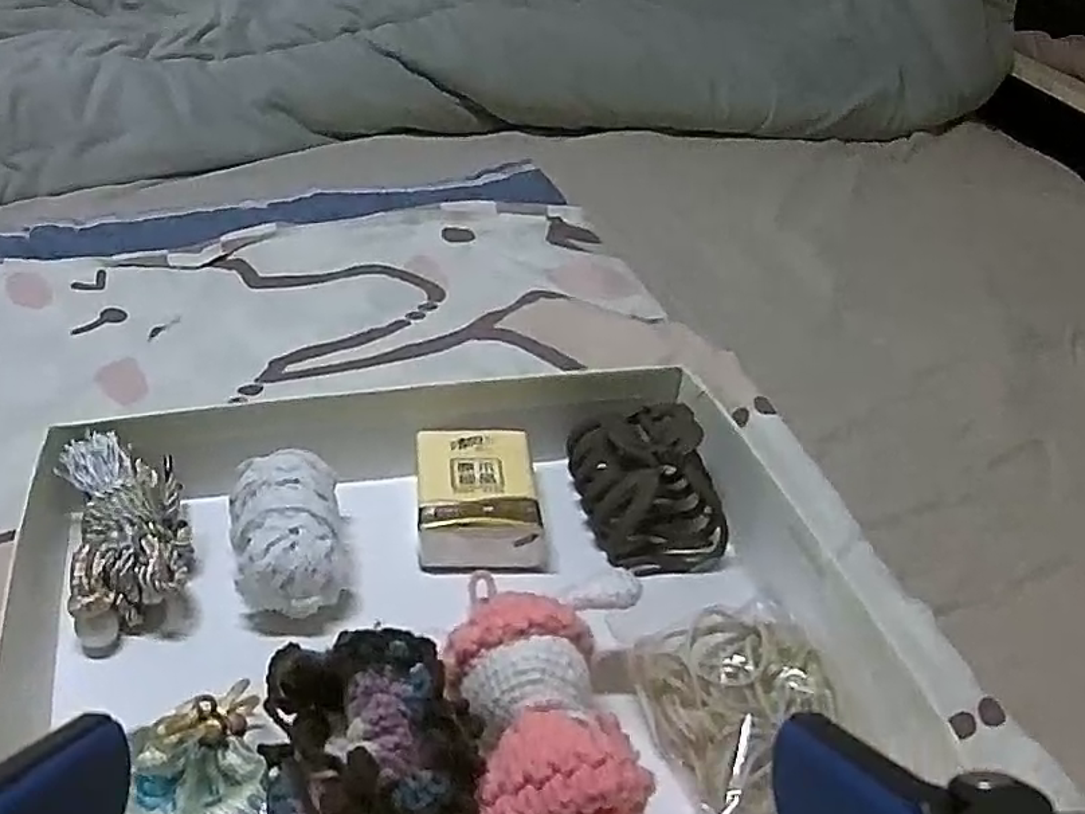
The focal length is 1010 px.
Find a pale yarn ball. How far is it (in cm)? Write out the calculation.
Pixel: (292, 537)
Edges: (230, 542), (345, 529)
Apparent size = √((345 - 230)² + (542 - 529)²) = 116 px
Real size ≈ 4.9 cm
Distance from the camera = focal length · real size / apparent size = 1010 · 4.9 / 116 = 42.7 cm
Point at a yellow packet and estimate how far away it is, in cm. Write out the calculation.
Pixel: (480, 500)
Edges: (416, 501), (539, 501)
Apparent size = 539 - 416 = 123 px
Real size ≈ 5.3 cm
Distance from the camera = focal length · real size / apparent size = 1010 · 5.3 / 123 = 43.5 cm
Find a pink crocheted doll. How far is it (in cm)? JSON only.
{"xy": [540, 752], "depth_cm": 29.9}
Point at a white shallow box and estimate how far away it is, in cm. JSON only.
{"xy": [26, 564], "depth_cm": 37.7}
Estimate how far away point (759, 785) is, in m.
0.321
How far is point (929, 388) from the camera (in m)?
0.613
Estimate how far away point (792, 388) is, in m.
0.604
